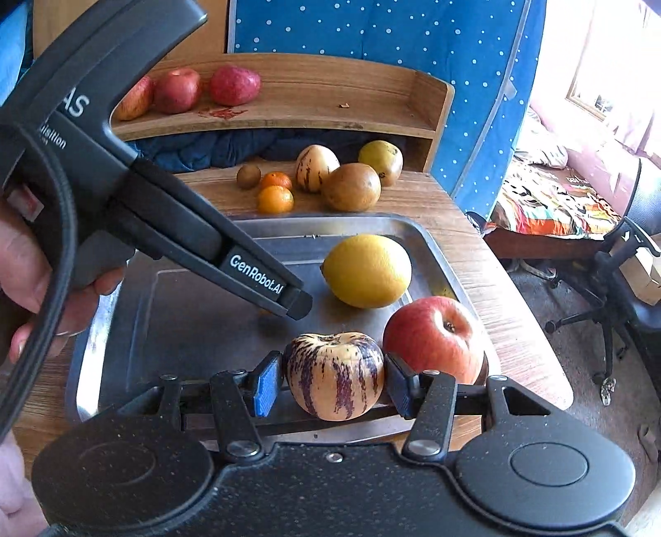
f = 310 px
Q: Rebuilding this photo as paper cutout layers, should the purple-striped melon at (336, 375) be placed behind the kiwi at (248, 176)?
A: No.
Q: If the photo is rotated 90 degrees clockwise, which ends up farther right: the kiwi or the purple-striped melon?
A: The kiwi.
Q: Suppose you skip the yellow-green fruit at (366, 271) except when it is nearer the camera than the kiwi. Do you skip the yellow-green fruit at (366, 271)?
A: No.
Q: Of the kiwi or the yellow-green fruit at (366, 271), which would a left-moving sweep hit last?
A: The kiwi.
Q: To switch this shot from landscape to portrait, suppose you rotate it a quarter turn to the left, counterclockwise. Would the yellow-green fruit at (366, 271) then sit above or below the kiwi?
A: Above.
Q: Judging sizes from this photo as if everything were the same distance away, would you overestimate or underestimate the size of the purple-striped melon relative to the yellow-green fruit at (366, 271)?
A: Overestimate.
